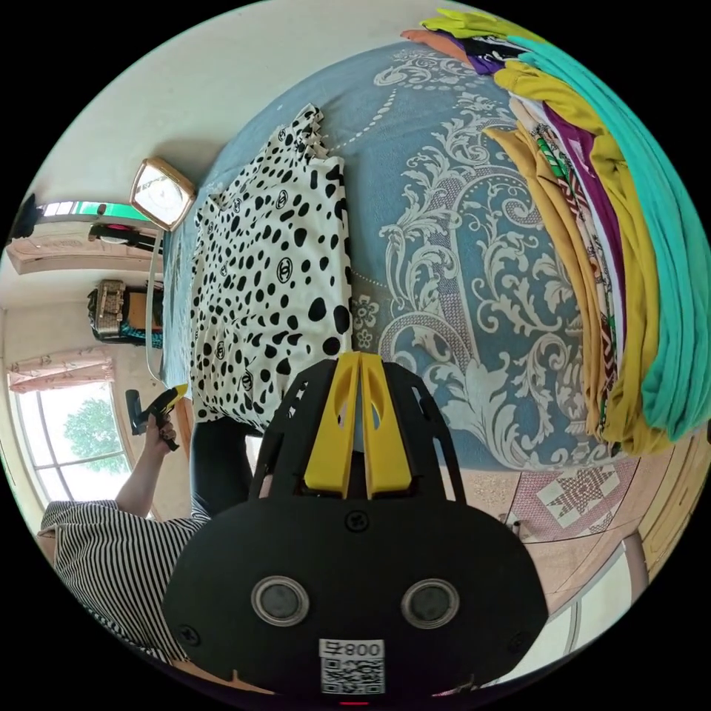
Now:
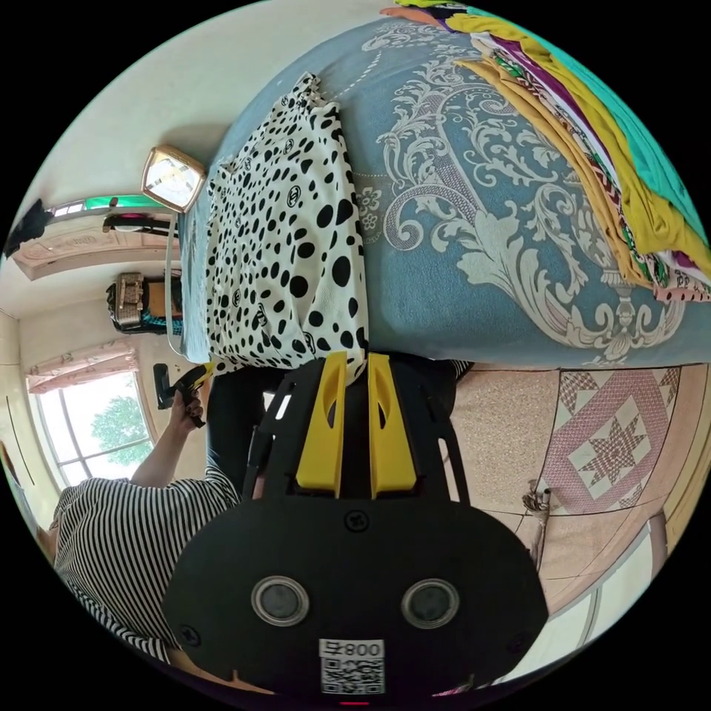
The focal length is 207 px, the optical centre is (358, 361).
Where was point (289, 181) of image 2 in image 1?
[281, 249]
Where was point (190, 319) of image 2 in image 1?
[171, 349]
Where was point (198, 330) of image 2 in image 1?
[179, 364]
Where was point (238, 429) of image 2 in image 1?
[224, 478]
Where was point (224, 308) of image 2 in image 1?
[207, 356]
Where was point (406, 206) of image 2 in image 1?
[403, 334]
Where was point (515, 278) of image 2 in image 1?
[489, 429]
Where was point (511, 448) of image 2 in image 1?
[481, 487]
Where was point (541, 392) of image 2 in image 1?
hidden
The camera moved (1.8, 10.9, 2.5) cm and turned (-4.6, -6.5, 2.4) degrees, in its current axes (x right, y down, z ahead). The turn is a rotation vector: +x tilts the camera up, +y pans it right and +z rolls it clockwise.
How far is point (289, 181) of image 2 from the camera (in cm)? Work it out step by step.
In image 1: (281, 249)
Lens distortion: too large to triangulate
Estimated depth ≈ 26.5 cm
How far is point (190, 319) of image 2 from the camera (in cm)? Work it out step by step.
In image 1: (171, 349)
Lens distortion: too large to triangulate
Estimated depth ≈ 78.1 cm
